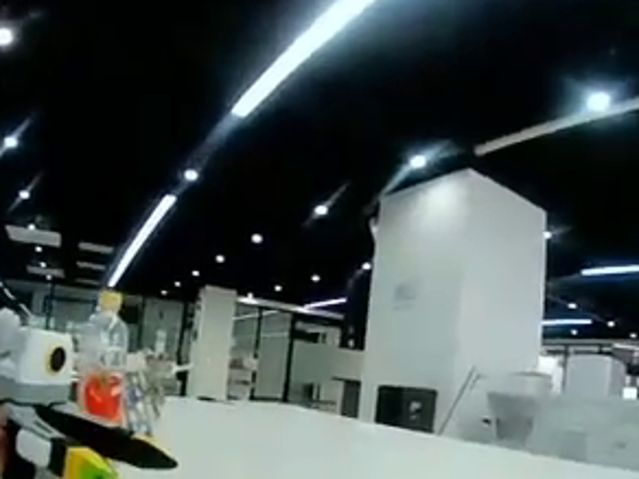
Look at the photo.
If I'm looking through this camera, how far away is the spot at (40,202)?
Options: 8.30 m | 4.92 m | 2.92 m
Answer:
4.92 m
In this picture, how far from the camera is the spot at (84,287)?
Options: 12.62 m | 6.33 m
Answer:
6.33 m
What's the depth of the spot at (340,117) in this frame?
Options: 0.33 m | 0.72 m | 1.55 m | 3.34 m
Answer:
3.34 m
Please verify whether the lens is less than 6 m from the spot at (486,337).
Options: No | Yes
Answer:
Yes
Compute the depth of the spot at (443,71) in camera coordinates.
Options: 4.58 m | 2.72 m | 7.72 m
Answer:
2.72 m
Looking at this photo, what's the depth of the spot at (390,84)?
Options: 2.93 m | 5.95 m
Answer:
2.93 m
